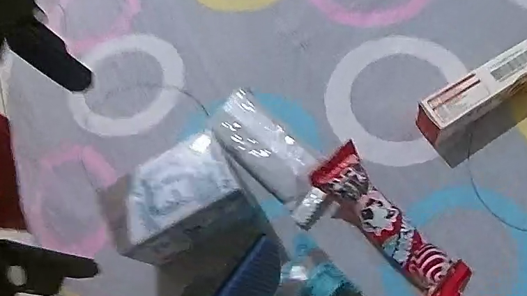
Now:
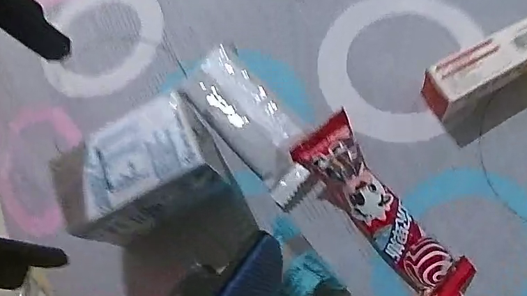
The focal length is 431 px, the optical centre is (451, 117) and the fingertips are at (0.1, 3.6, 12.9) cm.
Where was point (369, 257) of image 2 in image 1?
[379, 264]
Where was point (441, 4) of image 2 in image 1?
[429, 44]
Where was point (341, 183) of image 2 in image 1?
[353, 202]
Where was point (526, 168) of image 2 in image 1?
[511, 183]
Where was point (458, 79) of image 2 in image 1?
[447, 109]
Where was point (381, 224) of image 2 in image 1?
[389, 234]
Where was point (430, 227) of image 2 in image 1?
[430, 235]
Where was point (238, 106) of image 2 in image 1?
[259, 140]
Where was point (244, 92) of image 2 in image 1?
[263, 128]
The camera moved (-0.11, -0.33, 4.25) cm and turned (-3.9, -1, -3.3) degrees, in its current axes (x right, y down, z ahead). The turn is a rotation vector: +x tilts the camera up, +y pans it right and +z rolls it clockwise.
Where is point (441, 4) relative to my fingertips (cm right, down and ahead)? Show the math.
In image 1: (429, 44)
Lens distortion: small
Without the rotation = (429, 44) rotated by (3.9, 1, 3.3) degrees = (441, 13)
Parallax in y = 13 − 4 = 9 px, too small to triangulate
Depth by eye ≈ 28.8 cm
Right of the camera ≈ -0.6 cm
Down from the camera ≈ -7.7 cm
From the fingertips = (right, down, depth) − fingertips = (-0.6, -7.7, 28.8) − (0.1, 3.6, 12.9) = (-0.7, -11.3, 15.9) cm
Between the fingers? no
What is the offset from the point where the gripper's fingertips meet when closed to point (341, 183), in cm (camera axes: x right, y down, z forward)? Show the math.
In image 1: (353, 202)
Lens distortion: small
Without the rotation = (353, 202) rotated by (3.9, 1, 3.3) degrees = (358, 166)
Parallax in x = 358 − 341 = 17 px
Pixels from centre = 358 − 451 = -93 px
Depth = (focal length × move right − pixels from centre × move ahead) / parallax = (431 × (-0.11) − (-93) × 4.25) / 17 = (-47.41 − (-395.25)) / 17 = 347.84 / 17 = 20.5 cm
Right of the camera ≈ -5.4 cm
Down from the camera ≈ 3.3 cm
From the fingertips = (right, down, depth) − fingertips = (-5.4, 3.3, 20.5) − (0.1, 3.6, 12.9) = (-5.5, -0.3, 7.6) cm
Between the fingers? no
